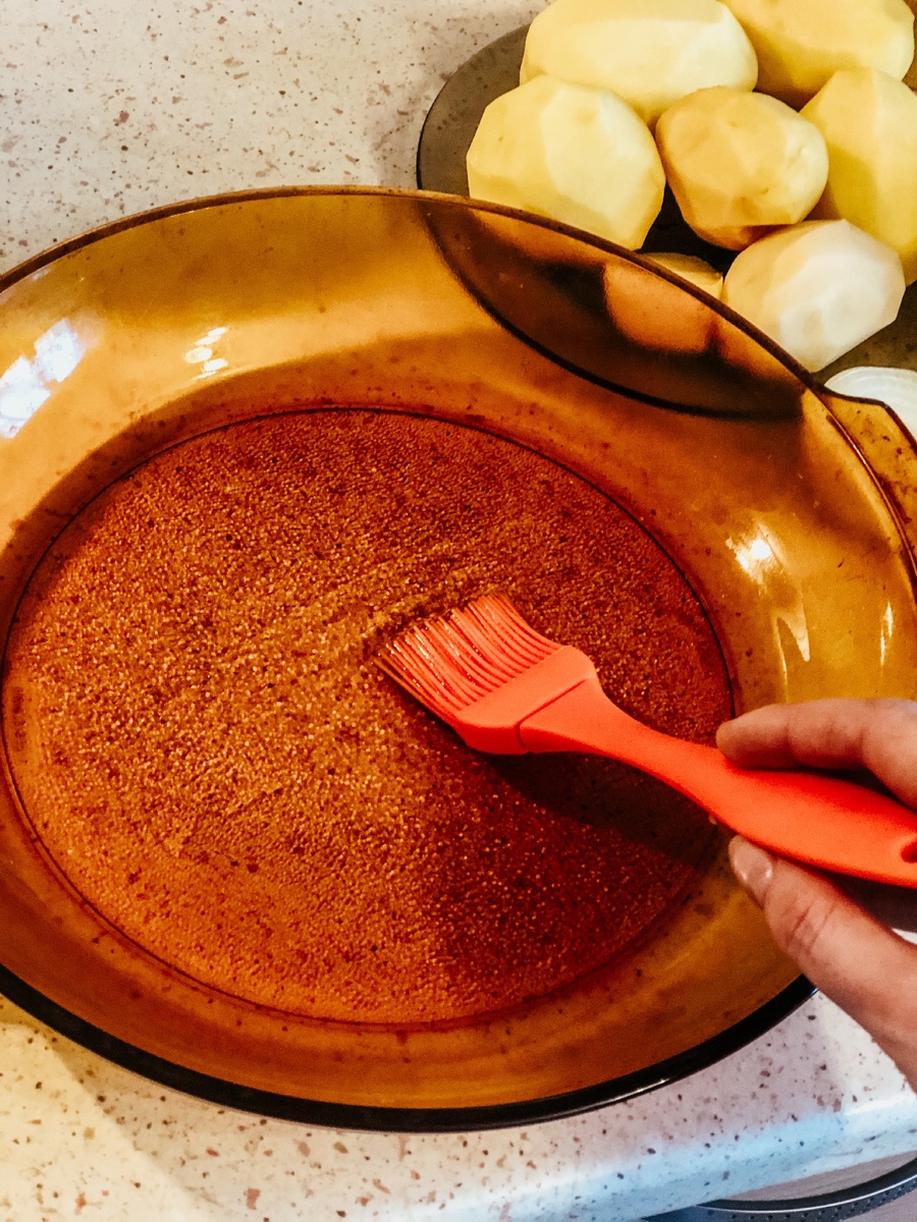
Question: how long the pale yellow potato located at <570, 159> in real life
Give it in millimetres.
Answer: I'd say 61 millimetres.

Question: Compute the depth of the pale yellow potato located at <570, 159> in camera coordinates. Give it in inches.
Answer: Roughly 16.3 inches from the viewpoint.

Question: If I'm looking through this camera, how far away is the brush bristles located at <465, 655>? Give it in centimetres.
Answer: 38.2 centimetres, roughly.

